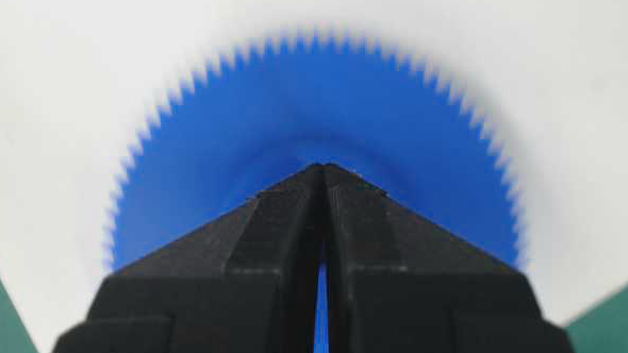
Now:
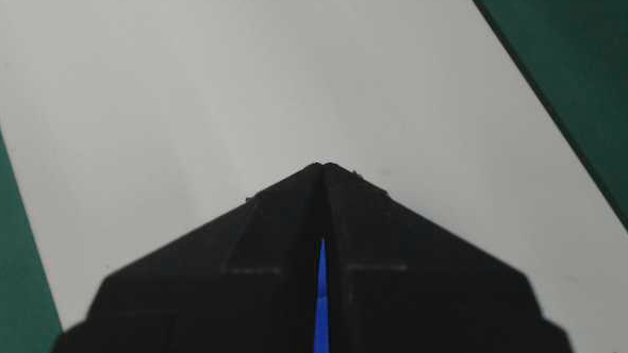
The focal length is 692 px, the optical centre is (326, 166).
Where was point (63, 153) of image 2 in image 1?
out of view
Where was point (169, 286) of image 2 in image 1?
on the gripper
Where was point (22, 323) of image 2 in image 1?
out of view
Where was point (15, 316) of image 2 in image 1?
out of view
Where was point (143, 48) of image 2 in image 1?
out of view
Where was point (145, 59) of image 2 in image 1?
out of view
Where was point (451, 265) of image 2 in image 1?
on the gripper
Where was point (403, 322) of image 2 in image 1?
on the gripper
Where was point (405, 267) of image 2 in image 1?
on the gripper
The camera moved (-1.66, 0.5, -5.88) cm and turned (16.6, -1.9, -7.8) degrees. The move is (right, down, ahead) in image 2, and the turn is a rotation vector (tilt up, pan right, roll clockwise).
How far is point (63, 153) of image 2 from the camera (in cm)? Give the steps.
Match in image 1: out of view, so can't triangulate
Depth by eye ≈ 31.7 cm
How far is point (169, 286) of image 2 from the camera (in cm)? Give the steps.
Match in image 1: it moves with the camera, so can't triangulate
Depth by eye ≈ 8.2 cm
